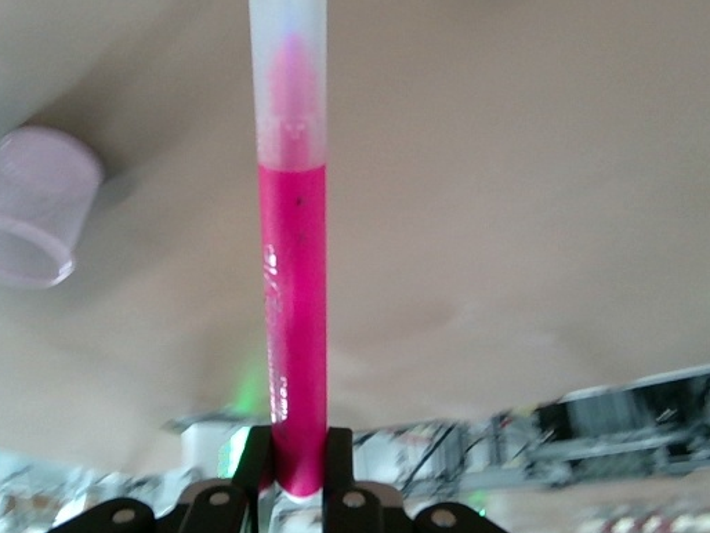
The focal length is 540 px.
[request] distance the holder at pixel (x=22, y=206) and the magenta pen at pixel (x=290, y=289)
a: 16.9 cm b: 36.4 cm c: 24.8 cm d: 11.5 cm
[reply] b: 36.4 cm
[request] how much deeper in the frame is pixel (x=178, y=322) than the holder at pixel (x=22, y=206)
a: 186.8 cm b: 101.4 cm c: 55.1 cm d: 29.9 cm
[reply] d: 29.9 cm
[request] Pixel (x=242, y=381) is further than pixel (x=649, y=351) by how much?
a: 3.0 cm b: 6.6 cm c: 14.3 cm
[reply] c: 14.3 cm
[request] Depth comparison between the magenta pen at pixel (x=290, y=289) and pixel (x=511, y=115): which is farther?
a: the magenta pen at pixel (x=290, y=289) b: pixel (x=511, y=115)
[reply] b: pixel (x=511, y=115)
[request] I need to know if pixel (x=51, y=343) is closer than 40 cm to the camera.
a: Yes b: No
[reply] b: No
